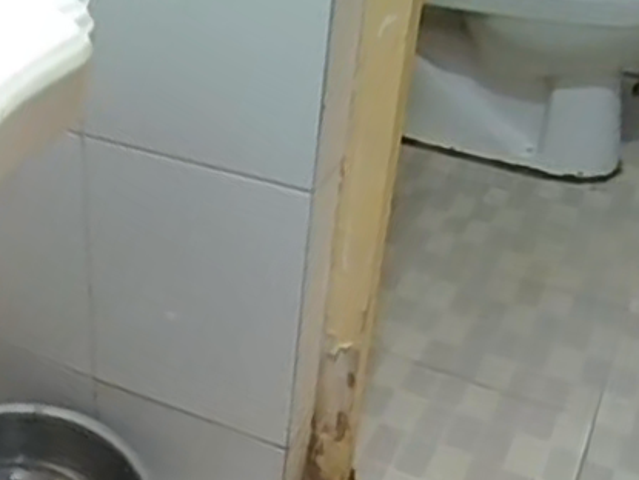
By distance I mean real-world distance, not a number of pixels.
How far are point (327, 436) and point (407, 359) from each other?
0.327 meters

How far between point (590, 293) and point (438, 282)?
256mm

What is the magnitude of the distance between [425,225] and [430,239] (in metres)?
0.045

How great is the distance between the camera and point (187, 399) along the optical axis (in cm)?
105.5

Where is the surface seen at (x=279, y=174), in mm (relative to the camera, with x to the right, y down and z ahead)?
(-45, -72, 1030)

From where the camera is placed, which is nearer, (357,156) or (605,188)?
(357,156)

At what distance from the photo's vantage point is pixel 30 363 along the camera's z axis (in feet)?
3.748

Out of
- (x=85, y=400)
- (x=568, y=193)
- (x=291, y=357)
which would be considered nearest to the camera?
(x=291, y=357)

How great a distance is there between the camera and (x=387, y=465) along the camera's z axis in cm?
126.4

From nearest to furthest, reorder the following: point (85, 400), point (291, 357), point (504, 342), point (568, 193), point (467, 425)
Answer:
point (291, 357), point (85, 400), point (467, 425), point (504, 342), point (568, 193)

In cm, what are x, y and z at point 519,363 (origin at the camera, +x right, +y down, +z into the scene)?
(30.0, 18.8, 148.2)

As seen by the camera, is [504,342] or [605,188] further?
[605,188]

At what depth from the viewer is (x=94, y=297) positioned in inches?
40.20

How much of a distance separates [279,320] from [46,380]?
1.193 feet

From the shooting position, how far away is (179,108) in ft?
3.294

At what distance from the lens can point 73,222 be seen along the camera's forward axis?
3.185 ft

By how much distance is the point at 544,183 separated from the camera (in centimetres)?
199.8

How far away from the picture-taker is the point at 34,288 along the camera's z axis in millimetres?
1049

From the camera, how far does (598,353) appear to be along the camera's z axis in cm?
151.4

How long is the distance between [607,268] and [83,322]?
1.034m

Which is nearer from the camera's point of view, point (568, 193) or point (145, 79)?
point (145, 79)

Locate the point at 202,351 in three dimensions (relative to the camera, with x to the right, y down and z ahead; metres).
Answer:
(-0.129, 0.124, 1.025)

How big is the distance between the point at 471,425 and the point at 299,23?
2.329ft
